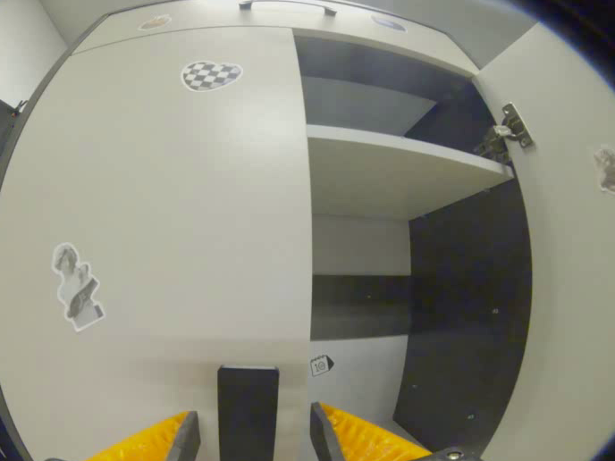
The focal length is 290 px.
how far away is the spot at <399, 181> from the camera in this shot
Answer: It's about 338 mm away.
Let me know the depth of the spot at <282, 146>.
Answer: Somewhere near 192 mm.
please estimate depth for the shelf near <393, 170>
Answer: Roughly 306 mm.
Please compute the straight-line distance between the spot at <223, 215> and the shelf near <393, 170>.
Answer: Straight line: 212 mm.
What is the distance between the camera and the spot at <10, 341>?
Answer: I'd estimate 112 mm.
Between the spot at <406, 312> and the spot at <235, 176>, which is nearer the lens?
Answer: The nearer one is the spot at <235, 176>.
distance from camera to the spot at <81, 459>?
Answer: Somewhere near 97 mm.
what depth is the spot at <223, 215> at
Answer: Maybe 171 mm.
